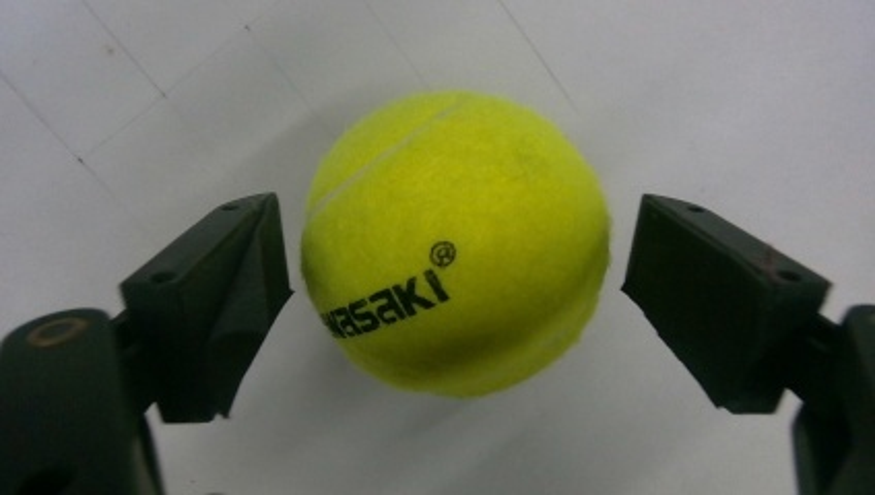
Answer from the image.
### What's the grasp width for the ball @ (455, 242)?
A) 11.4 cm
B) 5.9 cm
B

